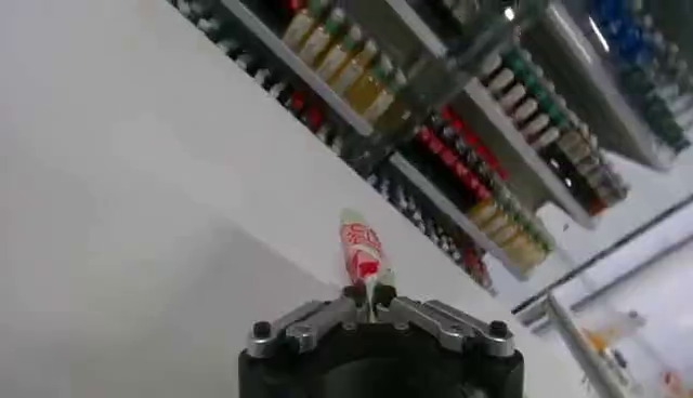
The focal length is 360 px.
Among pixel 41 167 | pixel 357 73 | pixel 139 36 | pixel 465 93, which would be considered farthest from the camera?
pixel 465 93

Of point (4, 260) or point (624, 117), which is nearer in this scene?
point (4, 260)

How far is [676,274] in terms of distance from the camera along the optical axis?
2.393 metres

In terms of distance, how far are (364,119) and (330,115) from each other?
22.9 cm

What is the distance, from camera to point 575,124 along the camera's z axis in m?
1.344

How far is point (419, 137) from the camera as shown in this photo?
4.351 ft

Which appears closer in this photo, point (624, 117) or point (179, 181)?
point (179, 181)

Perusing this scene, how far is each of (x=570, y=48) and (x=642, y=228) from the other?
0.750 m

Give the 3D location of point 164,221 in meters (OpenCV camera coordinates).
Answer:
(-0.127, 0.012, 0.246)

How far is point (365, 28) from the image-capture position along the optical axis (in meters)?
1.405

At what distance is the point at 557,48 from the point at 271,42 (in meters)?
1.039

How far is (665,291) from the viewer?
2.448 m

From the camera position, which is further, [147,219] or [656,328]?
[656,328]

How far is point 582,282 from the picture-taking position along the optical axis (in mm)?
2444

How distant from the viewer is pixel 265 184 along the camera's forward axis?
0.373m

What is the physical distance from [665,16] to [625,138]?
45.0 centimetres

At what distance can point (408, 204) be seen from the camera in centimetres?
149.1

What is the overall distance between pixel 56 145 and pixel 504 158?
1732 mm

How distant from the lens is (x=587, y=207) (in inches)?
59.58

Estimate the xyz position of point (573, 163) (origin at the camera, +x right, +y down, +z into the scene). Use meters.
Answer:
(0.893, -0.158, 1.404)

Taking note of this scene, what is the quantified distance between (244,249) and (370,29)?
134.7cm

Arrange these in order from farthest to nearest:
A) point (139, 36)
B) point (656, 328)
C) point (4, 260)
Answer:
point (656, 328) > point (139, 36) > point (4, 260)

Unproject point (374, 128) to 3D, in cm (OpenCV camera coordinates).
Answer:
(9.5, -27.2, 128.4)
